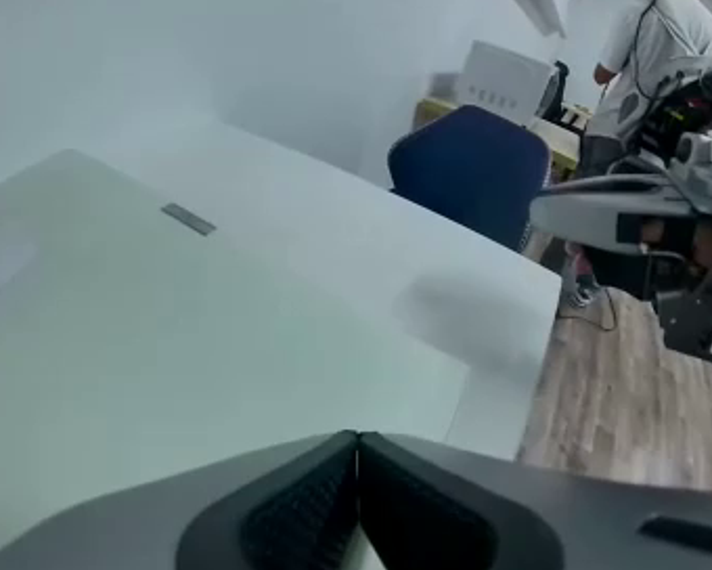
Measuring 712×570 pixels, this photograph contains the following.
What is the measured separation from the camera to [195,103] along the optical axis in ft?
1.498

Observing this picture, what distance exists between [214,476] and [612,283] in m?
0.284

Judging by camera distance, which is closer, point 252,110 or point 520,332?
point 520,332

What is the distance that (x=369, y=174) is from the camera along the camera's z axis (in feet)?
3.543

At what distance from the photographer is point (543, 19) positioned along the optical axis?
2022 millimetres

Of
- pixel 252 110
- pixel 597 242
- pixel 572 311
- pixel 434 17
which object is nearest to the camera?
pixel 597 242

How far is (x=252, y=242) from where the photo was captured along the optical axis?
0.289m

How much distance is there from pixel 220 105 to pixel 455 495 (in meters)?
0.632

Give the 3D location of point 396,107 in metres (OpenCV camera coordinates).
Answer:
(0.142, -0.608, 0.998)

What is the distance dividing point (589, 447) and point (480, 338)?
3.732 ft

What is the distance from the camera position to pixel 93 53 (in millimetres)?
284

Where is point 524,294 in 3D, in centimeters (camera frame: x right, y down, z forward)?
(16.7, 0.9, 29.4)

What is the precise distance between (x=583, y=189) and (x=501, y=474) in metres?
0.212

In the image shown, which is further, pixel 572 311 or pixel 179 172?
pixel 572 311

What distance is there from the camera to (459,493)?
0.217ft

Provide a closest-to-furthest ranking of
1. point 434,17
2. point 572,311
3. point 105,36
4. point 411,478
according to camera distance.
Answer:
point 411,478, point 105,36, point 434,17, point 572,311

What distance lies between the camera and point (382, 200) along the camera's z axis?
377mm

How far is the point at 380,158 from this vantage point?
107.9 cm

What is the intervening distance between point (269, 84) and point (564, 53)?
4407 millimetres

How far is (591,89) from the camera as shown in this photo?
9.889 feet

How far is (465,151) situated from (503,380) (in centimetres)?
63.1

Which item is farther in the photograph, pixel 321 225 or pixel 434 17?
pixel 434 17

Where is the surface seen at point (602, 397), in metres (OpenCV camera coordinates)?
(1.016, 0.462, 1.082)
